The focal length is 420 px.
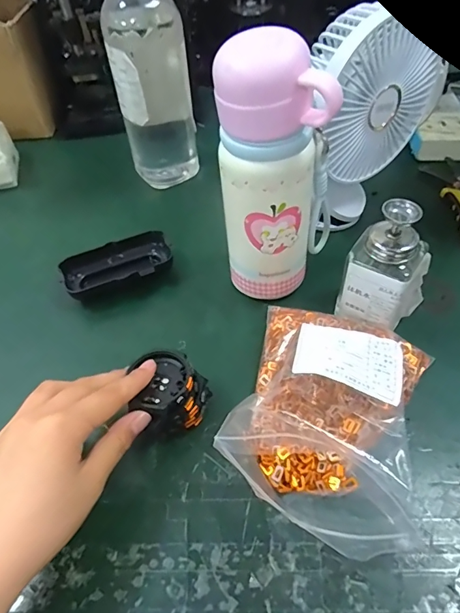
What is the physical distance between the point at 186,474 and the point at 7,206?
419 mm

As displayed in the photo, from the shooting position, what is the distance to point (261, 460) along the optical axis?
1.006 ft

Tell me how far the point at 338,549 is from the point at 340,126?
330mm

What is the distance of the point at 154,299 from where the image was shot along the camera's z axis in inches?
16.70

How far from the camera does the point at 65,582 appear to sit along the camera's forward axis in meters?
0.273

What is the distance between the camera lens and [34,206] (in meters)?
0.533

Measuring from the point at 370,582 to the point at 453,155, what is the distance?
19.95 inches

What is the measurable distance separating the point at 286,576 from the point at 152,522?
3.74 inches

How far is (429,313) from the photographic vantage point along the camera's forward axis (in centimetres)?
39.6

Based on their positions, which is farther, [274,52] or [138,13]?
[138,13]

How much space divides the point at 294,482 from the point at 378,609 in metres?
0.085

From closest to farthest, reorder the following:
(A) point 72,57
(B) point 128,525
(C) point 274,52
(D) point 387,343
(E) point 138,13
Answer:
(C) point 274,52
(B) point 128,525
(D) point 387,343
(E) point 138,13
(A) point 72,57

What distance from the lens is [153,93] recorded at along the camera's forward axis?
0.496 metres

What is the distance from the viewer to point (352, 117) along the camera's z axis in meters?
0.376

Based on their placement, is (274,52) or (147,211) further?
(147,211)

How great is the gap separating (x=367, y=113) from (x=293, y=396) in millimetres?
259

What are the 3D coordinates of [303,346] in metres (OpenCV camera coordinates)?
(0.055, 0.030, 0.321)

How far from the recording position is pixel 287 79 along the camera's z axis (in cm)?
26.2

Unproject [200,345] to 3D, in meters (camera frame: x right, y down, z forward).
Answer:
(-0.027, 0.035, 0.384)

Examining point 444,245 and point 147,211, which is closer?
point 444,245

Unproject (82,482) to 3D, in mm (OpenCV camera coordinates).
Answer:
(-86, 103, 249)

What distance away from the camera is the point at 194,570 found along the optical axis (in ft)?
0.898

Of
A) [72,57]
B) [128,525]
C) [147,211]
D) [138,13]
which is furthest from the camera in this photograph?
[72,57]
